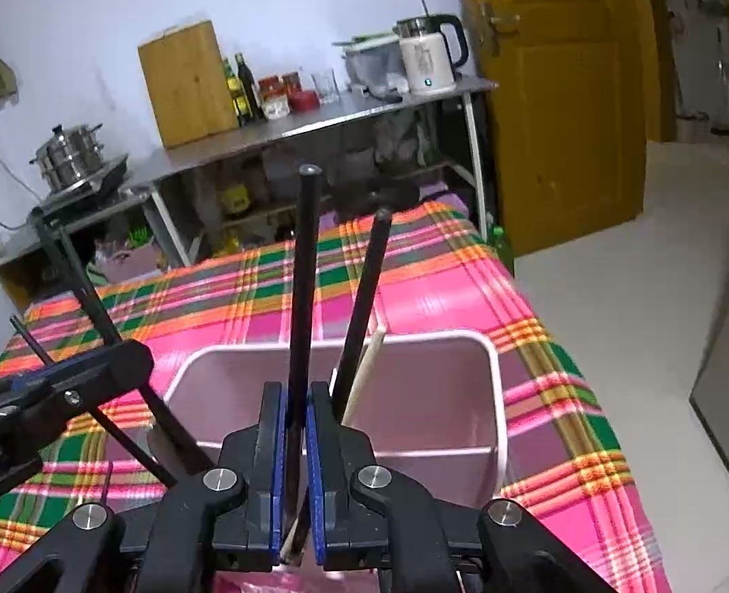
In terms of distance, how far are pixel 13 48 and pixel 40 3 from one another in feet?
0.727

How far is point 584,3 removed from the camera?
1099 millimetres

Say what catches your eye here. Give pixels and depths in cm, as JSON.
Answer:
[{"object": "holder", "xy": [495, 378], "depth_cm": 15.4}]

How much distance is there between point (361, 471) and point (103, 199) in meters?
1.361

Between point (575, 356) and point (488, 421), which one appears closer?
point (488, 421)

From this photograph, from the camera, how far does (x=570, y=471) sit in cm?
23.4

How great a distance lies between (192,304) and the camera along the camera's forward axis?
0.501 m

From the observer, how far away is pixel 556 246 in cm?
163.1

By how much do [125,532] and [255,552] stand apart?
25 mm

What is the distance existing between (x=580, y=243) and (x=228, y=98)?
4.935ft

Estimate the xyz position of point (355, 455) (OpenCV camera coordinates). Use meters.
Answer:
(-0.001, 0.036, 0.091)

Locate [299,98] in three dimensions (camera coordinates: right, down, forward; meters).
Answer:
(-0.205, -0.690, 1.345)

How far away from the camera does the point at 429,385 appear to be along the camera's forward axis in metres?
0.191

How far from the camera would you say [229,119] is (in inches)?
53.82

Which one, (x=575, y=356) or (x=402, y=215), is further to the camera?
(x=575, y=356)

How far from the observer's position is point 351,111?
1.177m

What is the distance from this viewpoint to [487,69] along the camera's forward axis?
118.7cm

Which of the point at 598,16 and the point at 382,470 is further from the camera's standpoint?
the point at 598,16
